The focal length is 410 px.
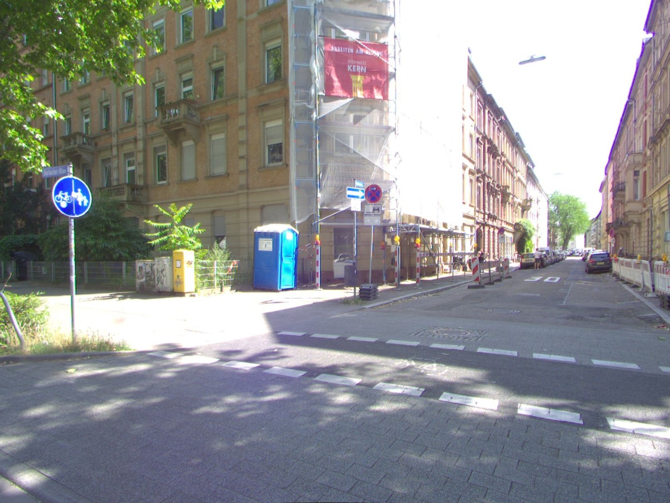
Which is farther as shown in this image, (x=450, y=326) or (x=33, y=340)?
(x=450, y=326)

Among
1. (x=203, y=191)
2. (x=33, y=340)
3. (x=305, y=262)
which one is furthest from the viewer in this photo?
(x=203, y=191)

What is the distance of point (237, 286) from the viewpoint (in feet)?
46.0

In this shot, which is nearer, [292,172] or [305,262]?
[292,172]

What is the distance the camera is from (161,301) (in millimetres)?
11342

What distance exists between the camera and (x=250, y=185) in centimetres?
1922

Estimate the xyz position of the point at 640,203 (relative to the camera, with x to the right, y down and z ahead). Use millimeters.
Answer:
(24047, -3641, 33038)

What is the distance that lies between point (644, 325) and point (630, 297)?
570cm

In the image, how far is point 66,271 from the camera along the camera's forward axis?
1808 cm

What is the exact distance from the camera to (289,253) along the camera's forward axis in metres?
14.5

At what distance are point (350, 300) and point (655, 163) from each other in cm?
2740

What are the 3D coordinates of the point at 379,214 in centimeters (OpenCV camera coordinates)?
(138, -112, 1293)

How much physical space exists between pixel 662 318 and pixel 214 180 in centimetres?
1822

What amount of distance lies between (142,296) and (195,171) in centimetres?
1064

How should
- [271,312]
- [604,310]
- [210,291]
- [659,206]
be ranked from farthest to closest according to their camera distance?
[659,206]
[210,291]
[604,310]
[271,312]

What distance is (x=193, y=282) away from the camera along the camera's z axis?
1241 cm

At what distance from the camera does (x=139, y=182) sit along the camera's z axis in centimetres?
2355

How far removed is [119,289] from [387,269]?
11.0 m

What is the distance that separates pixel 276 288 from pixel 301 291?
985 millimetres

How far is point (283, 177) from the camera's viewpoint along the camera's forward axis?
1826 centimetres

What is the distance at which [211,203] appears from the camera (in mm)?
20789

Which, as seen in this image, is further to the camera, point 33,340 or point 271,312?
point 271,312

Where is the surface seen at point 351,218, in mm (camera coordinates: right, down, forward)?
(755, -1419, 18383)
